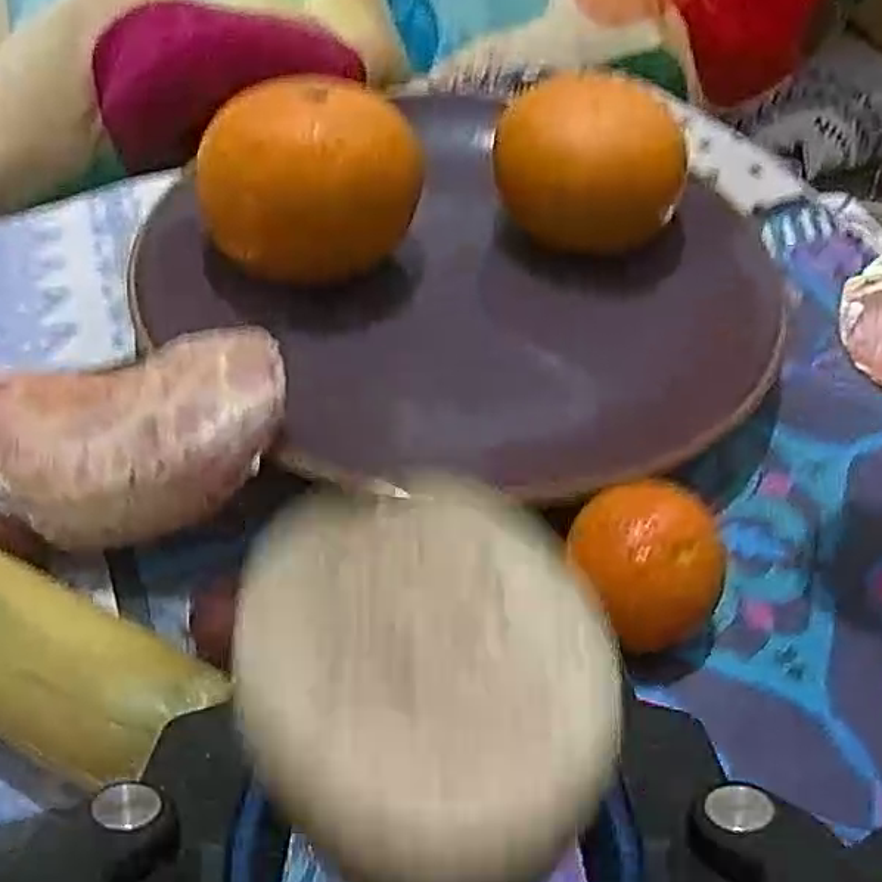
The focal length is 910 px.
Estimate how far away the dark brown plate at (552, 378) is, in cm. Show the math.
Real size ≈ 19.2 cm
Opposite edges: (132, 260), (783, 329)
Size in pixels = √((783 − 132)² + (329 − 260)²) = 655 px
Depth = focal length × real size ÷ size in pixels = 910 × 19.2 ÷ 655 = 26.7 cm
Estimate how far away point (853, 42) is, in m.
0.691
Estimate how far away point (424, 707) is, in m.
0.083
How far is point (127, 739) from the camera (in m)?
0.146
